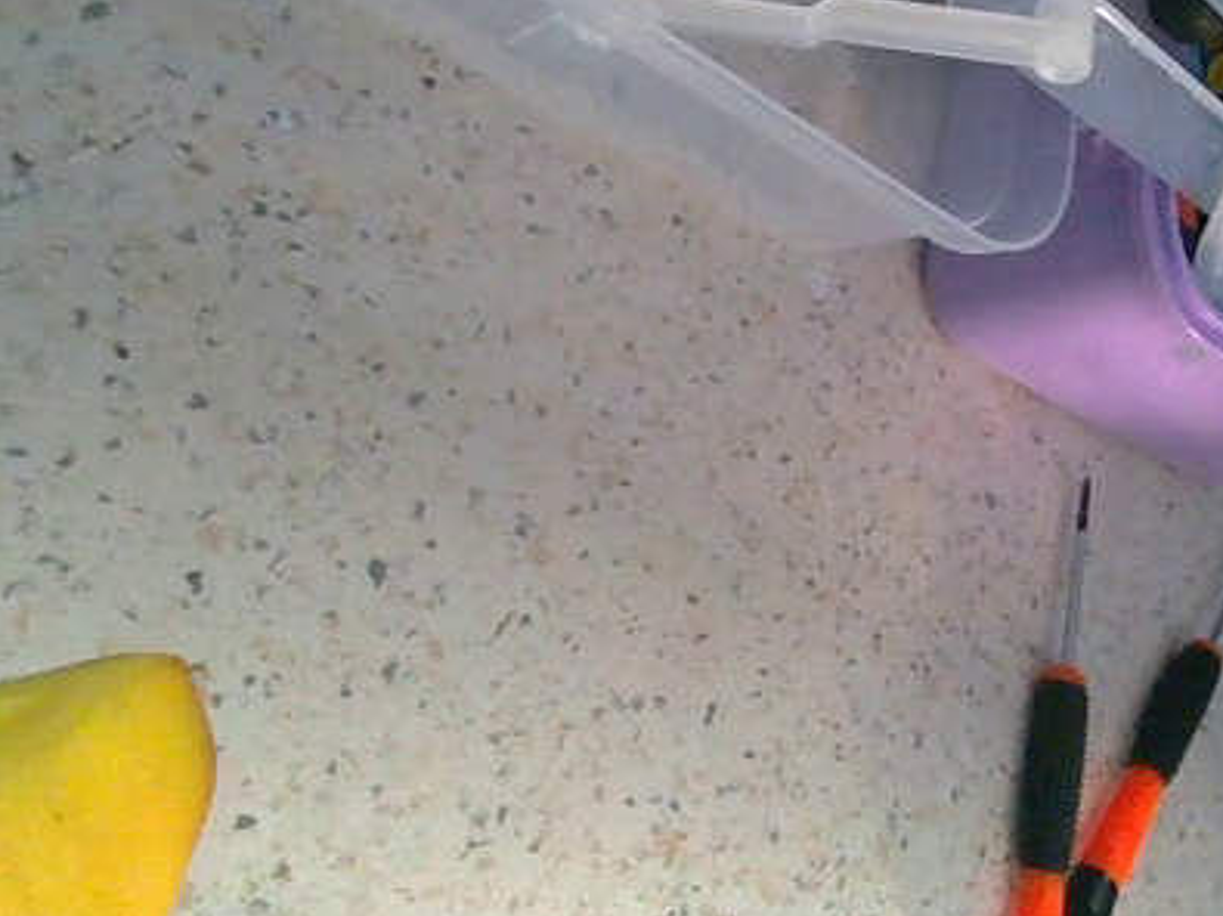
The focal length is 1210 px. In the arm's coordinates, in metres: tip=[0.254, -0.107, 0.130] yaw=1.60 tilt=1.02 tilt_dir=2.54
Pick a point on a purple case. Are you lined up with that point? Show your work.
Purple case: at (1100, 320)
Where the gripper would land if lowered straight down: (247, 680)
Gap right in the image ~ 0.150 m
Gap up in the image ~ 0.073 m
Image right, in the arm's axes = (cos(yaw), sin(yaw)) = (cos(1.60), sin(1.60)) = (-0.029, 1.000)
Image up, in the arm's axes = (-sin(yaw), cos(yaw)) = (-1.000, -0.029)
Move = gap right * image right + gap up * image up = 0.150 * (-0.029, 1.000) + 0.073 * (-1.000, -0.029) = (-0.077, 0.148) m
Target = tip + move = (0.254, -0.107) + (-0.077, 0.148) = (0.177, 0.041) m
Distance to move = sqrt((-0.077)**2 + 0.148**2) = 0.167 m
Lined up (within 0.02 m)? 0.167 >= 0.02, so no
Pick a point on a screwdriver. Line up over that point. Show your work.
Screwdriver: at (1181, 691)
Where the gripper would land if lowered straight down: (247, 680)
Gap right in the image ~ 0.239 m
Gap up in the image ~ -0.007 m
Image right, in the arm's axes = (cos(yaw), sin(yaw)) = (cos(1.60), sin(1.60)) = (-0.029, 1.000)
Image up, in the arm's axes = (-sin(yaw), cos(yaw)) = (-1.000, -0.029)
Move = gap right * image right + gap up * image up = 0.239 * (-0.029, 1.000) + (-0.007) * (-1.000, -0.029) = (0.000, 0.239) m
Target = tip + move = (0.254, -0.107) + (0.000, 0.239) = (0.254, 0.132) m
Distance to move = sqrt(0.000**2 + 0.239**2) = 0.239 m
Lined up before moving (within 0.02 m)? 0.239 >= 0.02, so no
